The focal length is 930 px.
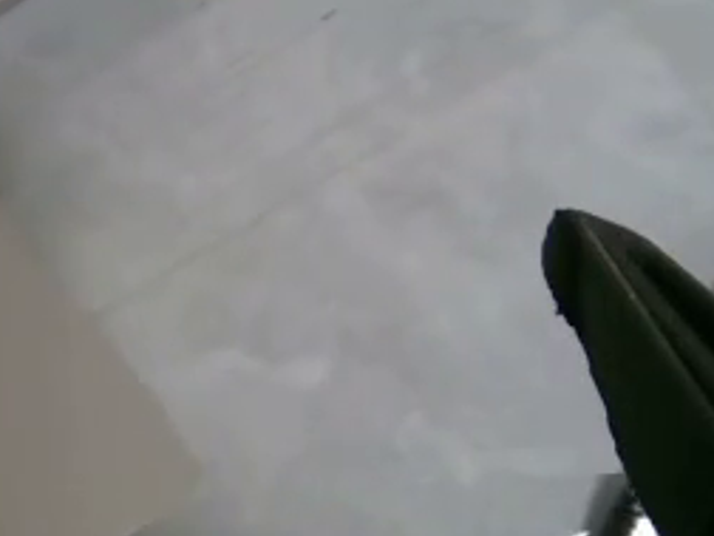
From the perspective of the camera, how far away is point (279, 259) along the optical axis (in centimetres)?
75.4

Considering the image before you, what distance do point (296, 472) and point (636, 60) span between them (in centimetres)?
40.5

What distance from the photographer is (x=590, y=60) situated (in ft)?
2.52

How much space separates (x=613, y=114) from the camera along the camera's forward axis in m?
0.76

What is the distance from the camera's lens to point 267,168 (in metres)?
0.77

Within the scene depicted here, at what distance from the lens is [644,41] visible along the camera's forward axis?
76.9 cm

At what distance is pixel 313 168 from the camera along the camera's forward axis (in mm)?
766

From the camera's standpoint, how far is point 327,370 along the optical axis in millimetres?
731

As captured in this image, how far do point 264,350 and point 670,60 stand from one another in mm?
374

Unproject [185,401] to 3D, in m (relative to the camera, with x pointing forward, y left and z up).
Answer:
(0.734, 0.139, -0.107)

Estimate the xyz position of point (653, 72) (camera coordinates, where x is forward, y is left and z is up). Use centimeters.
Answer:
(76.3, -21.3, 14.7)

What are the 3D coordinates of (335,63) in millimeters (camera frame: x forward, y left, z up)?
(778, 22, 168)

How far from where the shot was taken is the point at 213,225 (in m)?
0.76

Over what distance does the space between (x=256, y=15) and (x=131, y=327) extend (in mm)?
284

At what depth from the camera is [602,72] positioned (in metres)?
0.77

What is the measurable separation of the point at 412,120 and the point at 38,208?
32.0 centimetres

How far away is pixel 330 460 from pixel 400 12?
36.5cm

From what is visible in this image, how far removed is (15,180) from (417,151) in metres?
0.34
